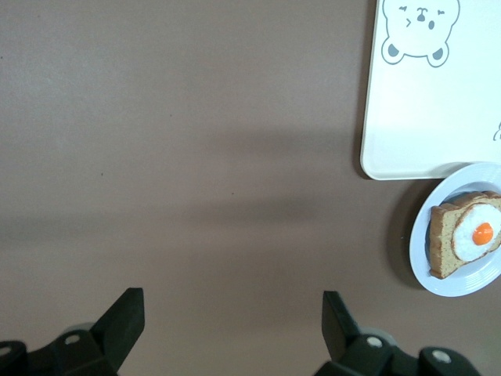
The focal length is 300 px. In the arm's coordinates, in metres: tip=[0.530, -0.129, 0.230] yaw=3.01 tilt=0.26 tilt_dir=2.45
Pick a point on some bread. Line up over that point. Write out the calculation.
Bread: pixel (448, 215)
Going straight down, the gripper lands at: (203, 200)
Gap right in the picture ≈ 0.338 m
Gap up in the picture ≈ -0.037 m
Picture right, in the arm's axes = (cos(yaw), sin(yaw)) = (cos(3.01), sin(3.01)) = (-0.991, 0.131)
Picture up, in the arm's axes = (-sin(yaw), cos(yaw)) = (-0.131, -0.991)
Move = gap right × picture right + gap up × picture up = 0.338 × (-0.991, 0.131) + (-0.037) × (-0.131, -0.991) = (-0.330, 0.081) m
New position = tip + move = (0.530, -0.129) + (-0.330, 0.081) = (0.200, -0.048) m
Length of the move = √((-0.330)² + 0.081²) = 0.340 m
Lined up before moving (within 0.02 m)? 0.340 ≥ 0.02, so no
